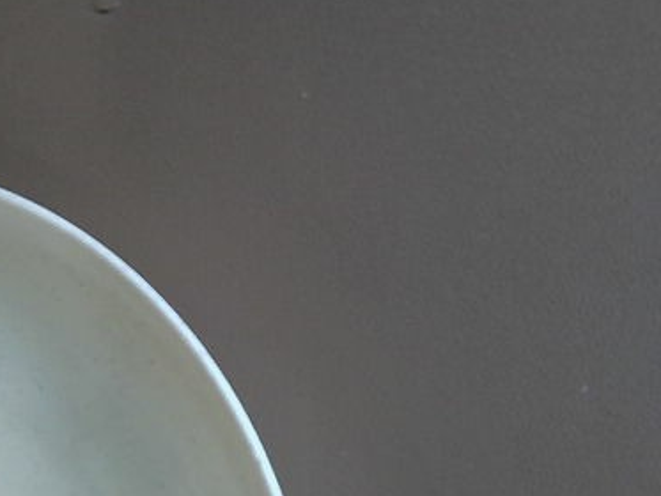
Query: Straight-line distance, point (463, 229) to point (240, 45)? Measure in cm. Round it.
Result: around 6 centimetres
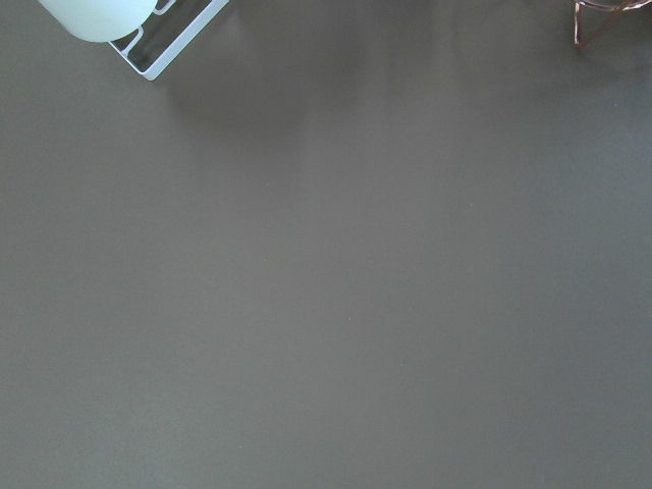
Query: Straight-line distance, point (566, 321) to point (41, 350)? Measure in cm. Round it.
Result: around 41 centimetres
